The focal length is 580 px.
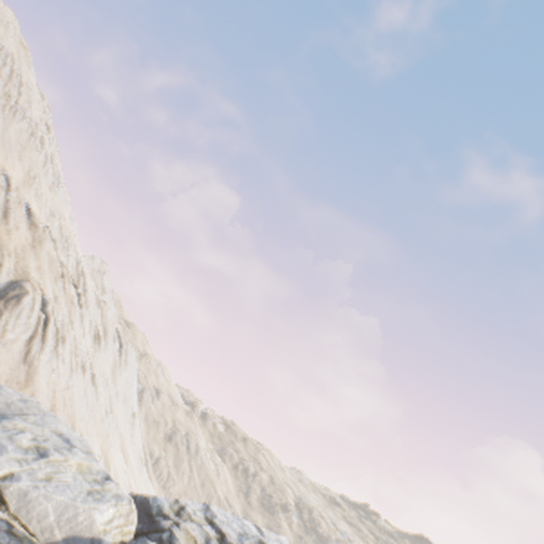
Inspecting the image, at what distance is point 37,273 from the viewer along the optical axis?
5396 centimetres

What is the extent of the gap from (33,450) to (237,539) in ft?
32.3

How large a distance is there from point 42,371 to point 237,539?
87.3ft

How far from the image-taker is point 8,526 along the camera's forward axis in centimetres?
1515

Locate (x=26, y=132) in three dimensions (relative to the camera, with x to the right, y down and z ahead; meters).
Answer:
(-30.84, -17.83, 74.95)

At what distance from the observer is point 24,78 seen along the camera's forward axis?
7980cm

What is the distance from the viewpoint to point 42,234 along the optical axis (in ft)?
197

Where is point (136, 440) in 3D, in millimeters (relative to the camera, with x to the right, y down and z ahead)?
(-18198, 22758, 81850)

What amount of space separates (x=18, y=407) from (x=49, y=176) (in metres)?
61.6

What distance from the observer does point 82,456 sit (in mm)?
21684

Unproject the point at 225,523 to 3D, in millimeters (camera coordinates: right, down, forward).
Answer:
(-1950, 10922, 26073)

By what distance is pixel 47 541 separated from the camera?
1747cm

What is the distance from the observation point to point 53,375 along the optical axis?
155 feet

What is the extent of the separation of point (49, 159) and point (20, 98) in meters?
8.52

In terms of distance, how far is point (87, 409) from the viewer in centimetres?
5437

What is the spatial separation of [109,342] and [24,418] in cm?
6040

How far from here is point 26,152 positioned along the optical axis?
7315 centimetres
